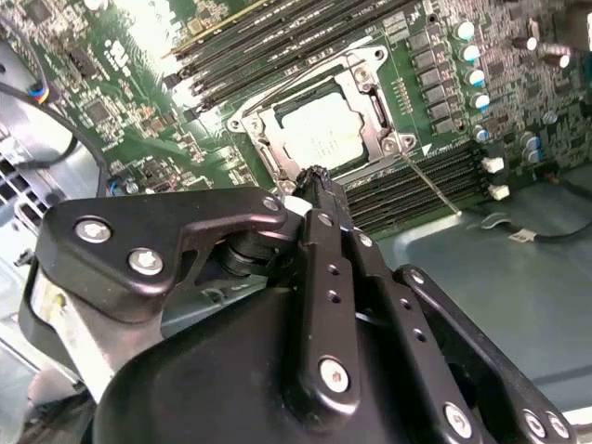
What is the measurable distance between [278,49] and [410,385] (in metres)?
0.188

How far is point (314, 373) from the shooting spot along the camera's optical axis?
0.063m

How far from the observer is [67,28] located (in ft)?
0.672

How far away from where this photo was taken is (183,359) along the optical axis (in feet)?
0.206

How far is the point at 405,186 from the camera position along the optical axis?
24.7 centimetres

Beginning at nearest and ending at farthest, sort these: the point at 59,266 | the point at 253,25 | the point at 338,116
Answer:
the point at 59,266
the point at 253,25
the point at 338,116

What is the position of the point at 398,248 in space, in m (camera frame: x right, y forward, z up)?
(0.072, 0.260, -0.019)

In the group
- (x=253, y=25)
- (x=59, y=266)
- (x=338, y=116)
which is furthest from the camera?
(x=338, y=116)

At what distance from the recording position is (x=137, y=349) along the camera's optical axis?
0.228 ft

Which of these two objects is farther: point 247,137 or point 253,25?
point 247,137

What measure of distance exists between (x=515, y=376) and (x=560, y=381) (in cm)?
7.7

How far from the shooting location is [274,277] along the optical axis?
117 millimetres

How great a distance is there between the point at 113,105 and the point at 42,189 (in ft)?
0.317

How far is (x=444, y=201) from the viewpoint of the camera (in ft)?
0.826

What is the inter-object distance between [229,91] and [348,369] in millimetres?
190

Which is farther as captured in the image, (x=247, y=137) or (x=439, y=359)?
(x=247, y=137)

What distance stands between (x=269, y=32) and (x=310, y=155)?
0.074m

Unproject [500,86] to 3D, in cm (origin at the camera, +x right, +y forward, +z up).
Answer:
(12.0, 21.4, 8.0)

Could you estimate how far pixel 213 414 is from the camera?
5.7cm

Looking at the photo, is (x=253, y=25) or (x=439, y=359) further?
(x=253, y=25)

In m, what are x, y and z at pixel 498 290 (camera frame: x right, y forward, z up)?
(0.109, 0.197, -0.037)

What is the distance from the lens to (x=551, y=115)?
0.219 metres

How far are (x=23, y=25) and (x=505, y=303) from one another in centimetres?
30.4
